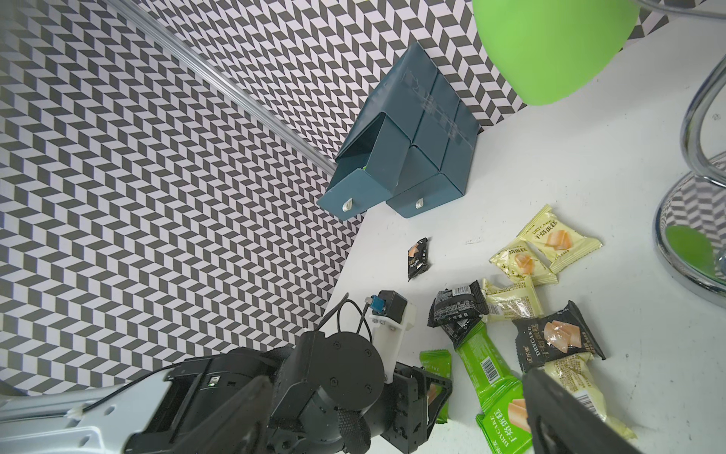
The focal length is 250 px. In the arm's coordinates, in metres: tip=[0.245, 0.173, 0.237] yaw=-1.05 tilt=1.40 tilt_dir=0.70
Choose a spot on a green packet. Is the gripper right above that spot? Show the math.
Green packet: at (435, 358)
Spot straight below the gripper: below the image
Error right in the image ≈ -0.138 m
Error up in the image ≈ 0.131 m
Image right, in the arm's axes = (cos(yaw), sin(yaw)) = (cos(-1.05), sin(-1.05)) = (0.498, -0.867)
Image up, in the arm's axes = (-sin(yaw), cos(yaw)) = (0.867, 0.498)
Move = error right * image right + error up * image up = -0.138 * (0.498, -0.867) + 0.131 * (0.867, 0.498) = (0.045, 0.185) m
Target = tip + move = (0.245, 0.173) + (0.045, 0.185) = (0.290, 0.358) m
Distance to move = sqrt(0.045^2 + 0.185^2) = 0.190 m
Lined up (within 0.02 m)? 0.190 >= 0.02, so no
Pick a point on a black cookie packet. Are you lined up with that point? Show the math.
Black cookie packet: at (419, 251)
Spot straight below the gripper: below the image
Error right in the image ≈ -0.133 m
Error up in the image ≈ 0.329 m
Image right, in the arm's axes = (cos(yaw), sin(yaw)) = (cos(-1.05), sin(-1.05)) = (0.498, -0.867)
Image up, in the arm's axes = (-sin(yaw), cos(yaw)) = (0.867, 0.498)
Move = error right * image right + error up * image up = -0.133 * (0.498, -0.867) + 0.329 * (0.867, 0.498) = (0.219, 0.279) m
Target = tip + move = (0.245, 0.173) + (0.219, 0.279) = (0.464, 0.452) m
Distance to move = sqrt(0.219^2 + 0.279^2) = 0.355 m
Lined up (within 0.02 m)? 0.355 >= 0.02, so no
